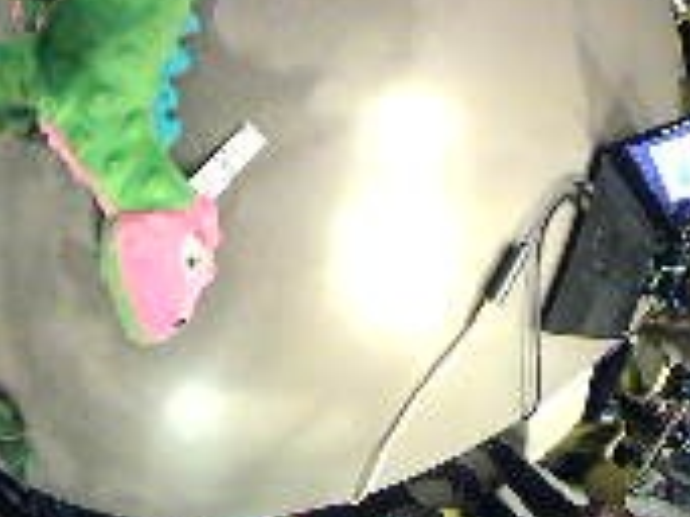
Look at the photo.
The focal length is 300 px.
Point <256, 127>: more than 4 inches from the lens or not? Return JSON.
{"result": true}
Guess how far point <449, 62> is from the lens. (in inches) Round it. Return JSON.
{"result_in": 8}
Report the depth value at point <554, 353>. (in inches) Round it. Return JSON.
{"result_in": 15}
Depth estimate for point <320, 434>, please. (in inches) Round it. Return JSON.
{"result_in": 10}
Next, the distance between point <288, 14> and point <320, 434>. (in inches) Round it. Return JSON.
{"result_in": 13}
